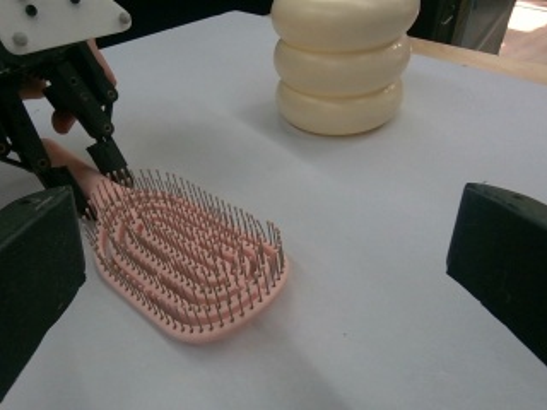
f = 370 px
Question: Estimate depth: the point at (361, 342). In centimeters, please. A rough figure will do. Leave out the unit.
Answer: 17

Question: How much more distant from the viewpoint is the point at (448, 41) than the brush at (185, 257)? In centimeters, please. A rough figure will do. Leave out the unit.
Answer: 126

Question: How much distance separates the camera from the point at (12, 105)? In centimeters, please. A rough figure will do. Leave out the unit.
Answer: 19

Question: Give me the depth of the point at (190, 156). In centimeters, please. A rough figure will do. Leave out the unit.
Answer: 29

